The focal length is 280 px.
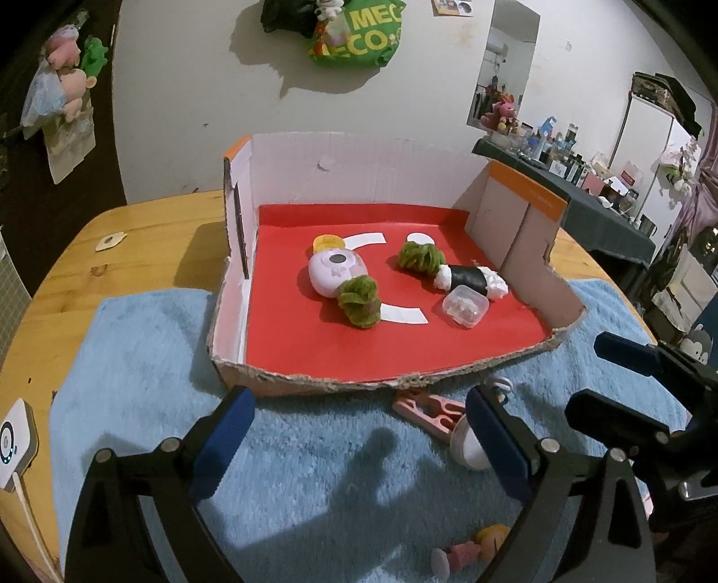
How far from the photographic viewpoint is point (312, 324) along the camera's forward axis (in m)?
0.200

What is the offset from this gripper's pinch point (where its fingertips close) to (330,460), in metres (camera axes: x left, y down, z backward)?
(0.017, 0.049, -0.007)

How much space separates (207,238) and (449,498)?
33.4cm

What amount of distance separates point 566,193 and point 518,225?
75.9 cm

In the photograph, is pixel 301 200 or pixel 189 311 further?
pixel 301 200

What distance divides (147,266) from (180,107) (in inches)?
45.73

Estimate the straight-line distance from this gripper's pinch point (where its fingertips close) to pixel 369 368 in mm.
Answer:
47

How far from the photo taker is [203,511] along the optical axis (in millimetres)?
101

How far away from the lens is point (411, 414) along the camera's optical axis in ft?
0.508

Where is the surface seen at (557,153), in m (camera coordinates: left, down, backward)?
(-1.031, -0.823, -0.980)

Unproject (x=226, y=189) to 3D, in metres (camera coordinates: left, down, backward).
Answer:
(0.085, -0.077, -0.147)

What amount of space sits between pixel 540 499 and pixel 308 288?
21.3 cm

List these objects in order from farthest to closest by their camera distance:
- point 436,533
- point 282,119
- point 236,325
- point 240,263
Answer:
point 282,119
point 240,263
point 236,325
point 436,533

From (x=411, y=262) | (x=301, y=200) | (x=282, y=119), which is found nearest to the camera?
(x=411, y=262)

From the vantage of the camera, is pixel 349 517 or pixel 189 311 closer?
pixel 349 517

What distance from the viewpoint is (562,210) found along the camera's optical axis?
0.189 m

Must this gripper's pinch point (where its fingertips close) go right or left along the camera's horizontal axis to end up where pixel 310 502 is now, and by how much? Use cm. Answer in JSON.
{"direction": "left", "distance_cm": 2.6}

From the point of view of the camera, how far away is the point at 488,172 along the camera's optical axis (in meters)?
0.285

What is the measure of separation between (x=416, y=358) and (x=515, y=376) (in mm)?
88

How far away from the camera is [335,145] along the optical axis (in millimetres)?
248

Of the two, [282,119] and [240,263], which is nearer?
[240,263]

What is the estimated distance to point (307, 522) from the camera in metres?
0.110

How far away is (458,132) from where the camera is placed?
110.0 centimetres

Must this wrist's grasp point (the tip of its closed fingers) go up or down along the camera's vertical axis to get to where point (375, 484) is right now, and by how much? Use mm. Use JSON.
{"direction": "down", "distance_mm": 61}

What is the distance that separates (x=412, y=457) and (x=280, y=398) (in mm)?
87

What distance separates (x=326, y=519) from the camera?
113 millimetres

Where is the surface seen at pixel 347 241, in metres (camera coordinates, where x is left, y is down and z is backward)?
(0.014, -0.074, -0.285)
